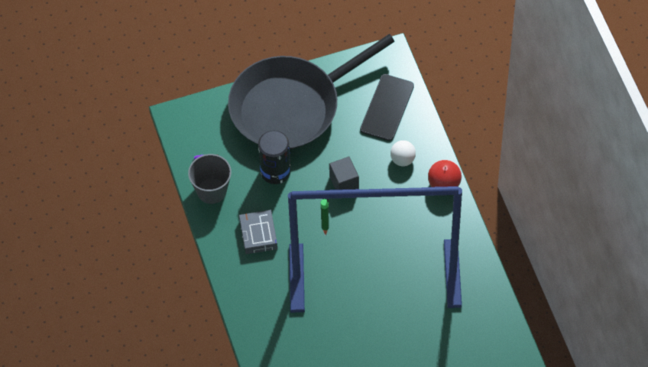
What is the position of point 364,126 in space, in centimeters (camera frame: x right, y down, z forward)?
(8.8, -12.5, 494.5)

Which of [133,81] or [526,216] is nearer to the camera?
[526,216]

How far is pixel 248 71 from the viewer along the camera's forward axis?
16.362ft

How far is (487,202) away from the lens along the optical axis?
5.834m

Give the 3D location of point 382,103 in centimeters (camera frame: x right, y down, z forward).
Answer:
(12.9, -17.6, 497.4)

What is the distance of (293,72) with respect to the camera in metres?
5.013

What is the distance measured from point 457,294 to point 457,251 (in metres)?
0.112

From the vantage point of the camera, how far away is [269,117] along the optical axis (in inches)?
195.53

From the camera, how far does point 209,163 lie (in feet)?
15.922

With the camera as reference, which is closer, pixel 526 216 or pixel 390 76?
pixel 390 76

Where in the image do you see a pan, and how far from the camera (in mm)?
[289, 95], 4994 mm

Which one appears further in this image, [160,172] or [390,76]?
[160,172]

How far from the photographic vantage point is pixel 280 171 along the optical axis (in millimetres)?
4839

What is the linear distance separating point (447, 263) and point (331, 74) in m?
0.519

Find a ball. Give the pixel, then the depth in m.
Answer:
(403,153), 4.858 m

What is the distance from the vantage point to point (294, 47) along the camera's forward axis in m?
6.089

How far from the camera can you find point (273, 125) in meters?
4.956

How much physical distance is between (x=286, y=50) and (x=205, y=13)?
253 mm

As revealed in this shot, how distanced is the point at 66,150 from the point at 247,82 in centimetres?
108.1
